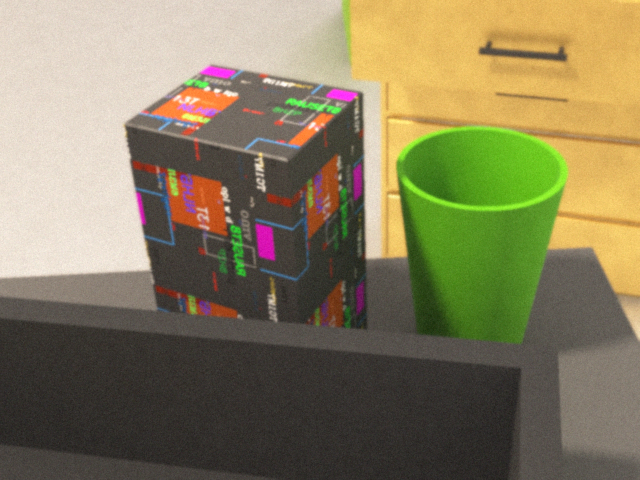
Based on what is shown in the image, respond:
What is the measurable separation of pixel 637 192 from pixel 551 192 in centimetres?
134.3

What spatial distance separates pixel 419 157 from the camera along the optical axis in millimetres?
403

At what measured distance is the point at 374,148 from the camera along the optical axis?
2297mm

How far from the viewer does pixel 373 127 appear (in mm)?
2395

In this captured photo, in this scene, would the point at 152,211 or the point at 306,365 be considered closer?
the point at 306,365

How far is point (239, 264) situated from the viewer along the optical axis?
1.150 ft

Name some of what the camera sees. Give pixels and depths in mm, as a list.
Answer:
- box (254, 198): 328 mm

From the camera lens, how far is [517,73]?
4.316 ft

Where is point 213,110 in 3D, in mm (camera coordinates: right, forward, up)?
(-41, 345, 50)

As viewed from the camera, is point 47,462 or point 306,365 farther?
point 47,462

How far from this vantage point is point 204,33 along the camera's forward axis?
3023mm

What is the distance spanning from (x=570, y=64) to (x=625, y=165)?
37.8cm

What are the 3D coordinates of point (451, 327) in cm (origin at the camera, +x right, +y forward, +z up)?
(5.9, 39.9, -3.9)

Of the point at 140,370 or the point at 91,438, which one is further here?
the point at 91,438

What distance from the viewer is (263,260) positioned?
343 mm

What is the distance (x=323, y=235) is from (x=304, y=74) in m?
2.40

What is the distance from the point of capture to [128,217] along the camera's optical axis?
207.1 centimetres

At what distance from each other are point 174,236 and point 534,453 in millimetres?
167
